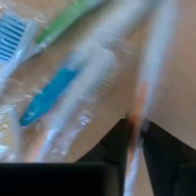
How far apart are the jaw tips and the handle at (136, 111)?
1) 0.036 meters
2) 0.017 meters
2
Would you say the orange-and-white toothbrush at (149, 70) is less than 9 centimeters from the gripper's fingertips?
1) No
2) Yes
2
